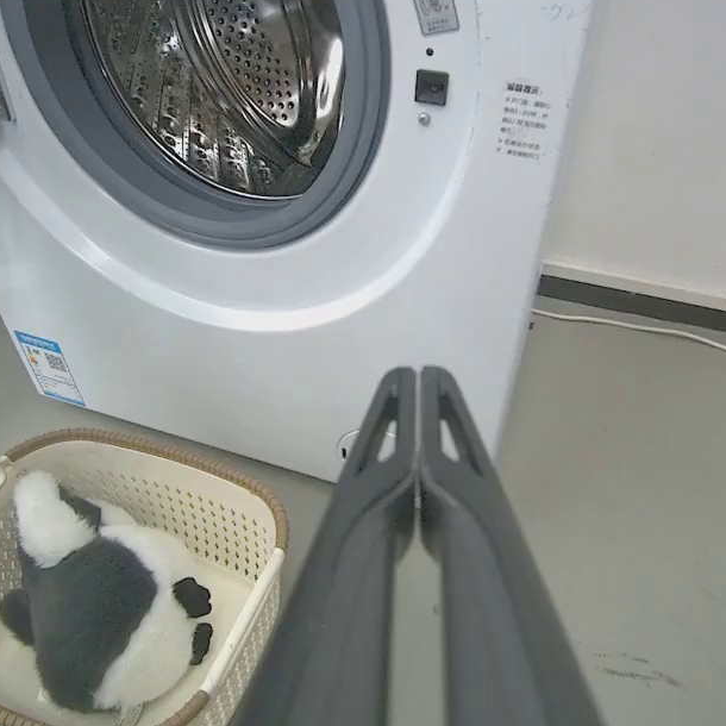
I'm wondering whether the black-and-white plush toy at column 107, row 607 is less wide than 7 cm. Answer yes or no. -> No
